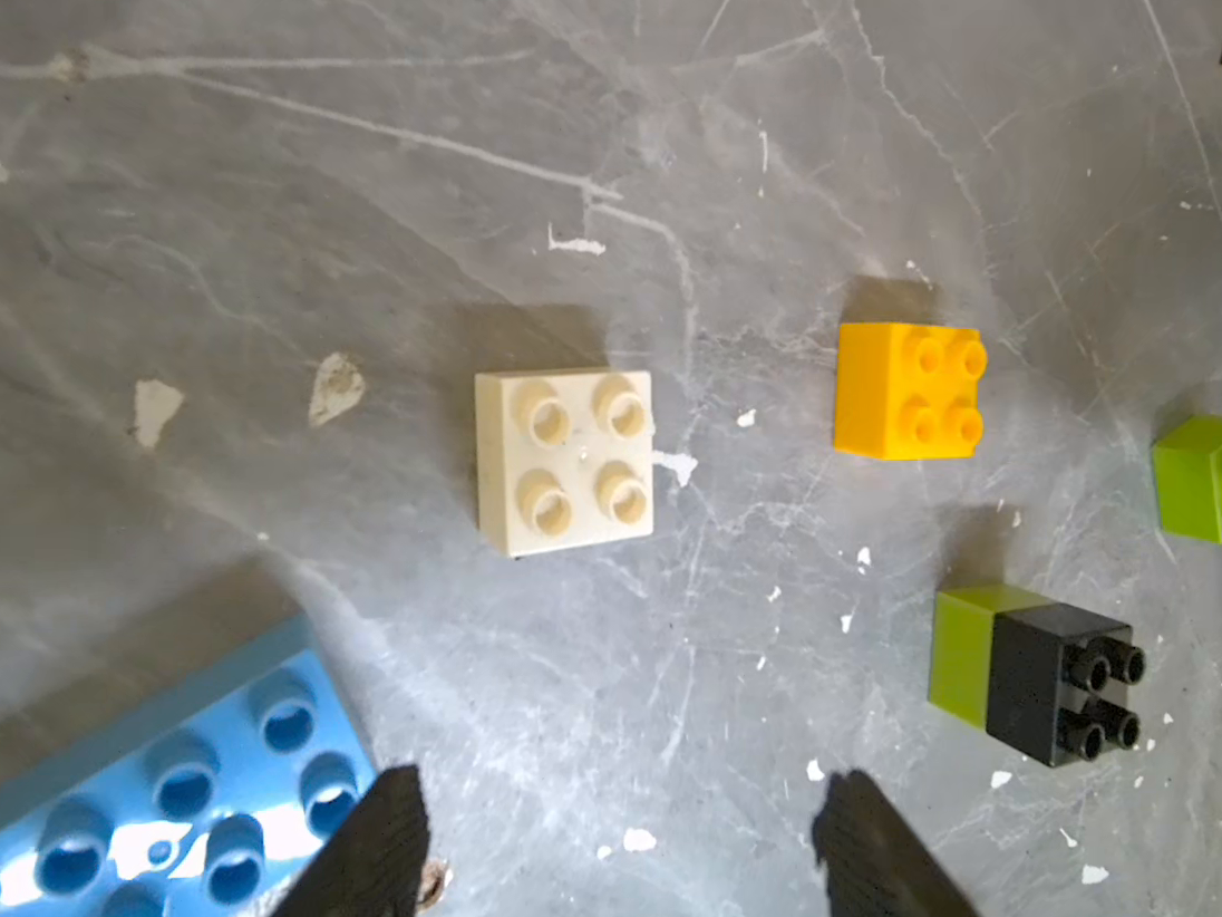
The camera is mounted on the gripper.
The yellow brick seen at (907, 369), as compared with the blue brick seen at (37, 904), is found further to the right in the image.
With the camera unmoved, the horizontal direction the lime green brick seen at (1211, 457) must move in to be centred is left.
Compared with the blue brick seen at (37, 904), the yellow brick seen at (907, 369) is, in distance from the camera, farther.
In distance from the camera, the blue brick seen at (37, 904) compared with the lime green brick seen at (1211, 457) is closer.
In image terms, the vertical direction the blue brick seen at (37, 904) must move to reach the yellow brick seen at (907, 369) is up.
